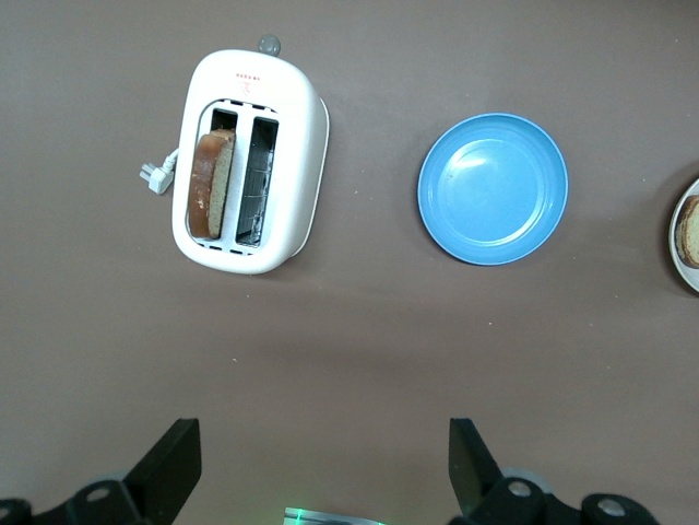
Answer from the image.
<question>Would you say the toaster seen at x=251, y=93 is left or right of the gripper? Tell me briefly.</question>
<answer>My answer: left.</answer>
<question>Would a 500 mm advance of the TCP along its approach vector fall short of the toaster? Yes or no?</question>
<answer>no</answer>
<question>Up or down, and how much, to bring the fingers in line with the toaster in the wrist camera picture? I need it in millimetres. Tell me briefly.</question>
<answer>Offset is 208 mm up.</answer>
